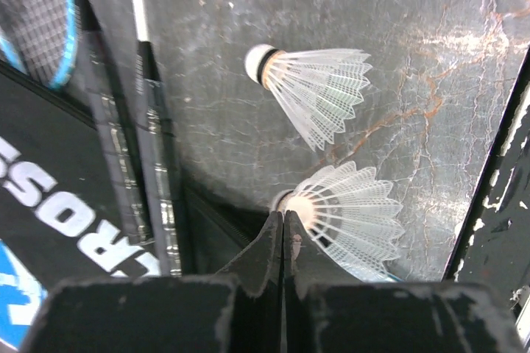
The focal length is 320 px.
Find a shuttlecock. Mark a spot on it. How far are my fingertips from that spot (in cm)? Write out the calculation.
Where the fingertips would meet: pixel (284, 217), depth ~ 14.9 cm
Shuttlecock: pixel (314, 80), depth ~ 21.0 cm
Forward = object depth - fingertip depth = 21.0 - 14.9 = 6.1 cm
Right of the fingertips ~ 1.9 cm
Down from the fingertips ~ -8.3 cm
Total distance = sqrt(forward**2 + right**2 + down**2) = sqrt(6.1**2 + 1.9**2 + (-8.3)**2) = 10.5 cm
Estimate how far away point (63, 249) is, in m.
0.30
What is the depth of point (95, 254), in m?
0.30
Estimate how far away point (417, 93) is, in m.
0.21
